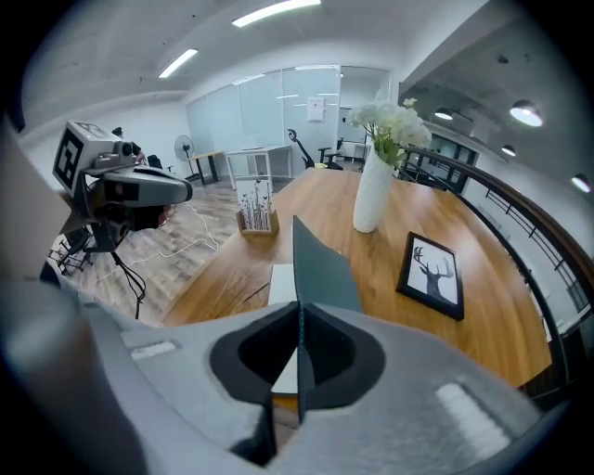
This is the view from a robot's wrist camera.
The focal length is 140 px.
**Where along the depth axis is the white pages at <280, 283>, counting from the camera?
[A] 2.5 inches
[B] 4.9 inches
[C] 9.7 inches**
C

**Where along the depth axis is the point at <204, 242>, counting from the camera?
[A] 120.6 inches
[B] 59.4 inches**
B

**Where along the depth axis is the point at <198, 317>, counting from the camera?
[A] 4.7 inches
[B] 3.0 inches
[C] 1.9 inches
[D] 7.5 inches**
D

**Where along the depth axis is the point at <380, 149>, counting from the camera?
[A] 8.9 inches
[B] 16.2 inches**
A

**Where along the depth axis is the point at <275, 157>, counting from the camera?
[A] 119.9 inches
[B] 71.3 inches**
A

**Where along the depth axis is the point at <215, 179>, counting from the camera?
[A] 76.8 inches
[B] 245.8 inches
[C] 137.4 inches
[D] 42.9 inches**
C

